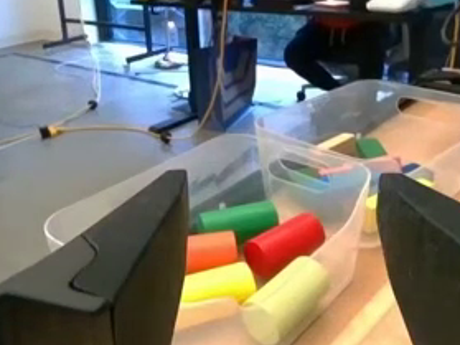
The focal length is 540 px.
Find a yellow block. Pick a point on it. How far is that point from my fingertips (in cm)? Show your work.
Where the fingertips would meet: at (271, 200), depth ≈ 11.0 cm
Yellow block: at (281, 306), depth ≈ 32.2 cm
Ahead = object depth - fingertip depth = 32.2 - 11.0 = 21.2 cm
Right of the fingertips ≈ 2.6 cm
Down from the fingertips ≈ 10.2 cm
Total distance = √(ahead² + right² + down²) = √(21.2² + 2.6² + 10.2²) = 23.7 cm
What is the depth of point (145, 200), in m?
0.090
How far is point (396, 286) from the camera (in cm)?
9.5
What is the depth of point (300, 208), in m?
0.423
